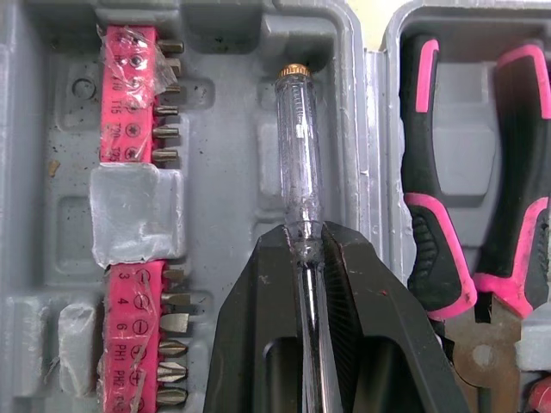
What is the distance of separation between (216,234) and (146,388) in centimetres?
5.3

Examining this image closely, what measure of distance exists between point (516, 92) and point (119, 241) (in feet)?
0.493

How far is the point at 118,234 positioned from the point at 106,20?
7.1 centimetres

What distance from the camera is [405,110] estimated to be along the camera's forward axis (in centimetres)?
11.8

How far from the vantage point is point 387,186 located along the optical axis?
11.3 cm

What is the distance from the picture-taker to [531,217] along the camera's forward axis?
0.117 m

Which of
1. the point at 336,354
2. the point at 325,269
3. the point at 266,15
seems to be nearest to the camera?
the point at 336,354

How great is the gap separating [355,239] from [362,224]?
2.8cm

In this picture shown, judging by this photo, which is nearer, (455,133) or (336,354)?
(336,354)

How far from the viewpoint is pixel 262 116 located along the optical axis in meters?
0.121

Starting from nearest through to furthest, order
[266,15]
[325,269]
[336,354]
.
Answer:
[336,354]
[325,269]
[266,15]

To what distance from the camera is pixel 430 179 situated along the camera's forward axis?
0.117 m

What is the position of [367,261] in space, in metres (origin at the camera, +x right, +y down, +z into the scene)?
(0.020, 0.012, 0.073)

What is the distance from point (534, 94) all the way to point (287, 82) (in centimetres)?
9.0

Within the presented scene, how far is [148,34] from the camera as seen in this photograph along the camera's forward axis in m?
0.113

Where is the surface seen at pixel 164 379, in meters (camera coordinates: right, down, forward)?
(-0.035, 0.055, 0.107)

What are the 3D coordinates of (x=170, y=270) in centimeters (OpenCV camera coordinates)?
(-3.4, 2.1, 11.0)

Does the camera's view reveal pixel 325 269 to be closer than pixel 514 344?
Yes

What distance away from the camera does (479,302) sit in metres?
0.118

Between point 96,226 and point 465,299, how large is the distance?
4.82 inches

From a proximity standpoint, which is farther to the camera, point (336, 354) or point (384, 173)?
point (384, 173)

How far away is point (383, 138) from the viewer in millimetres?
115

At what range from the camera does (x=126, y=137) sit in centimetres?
11.0
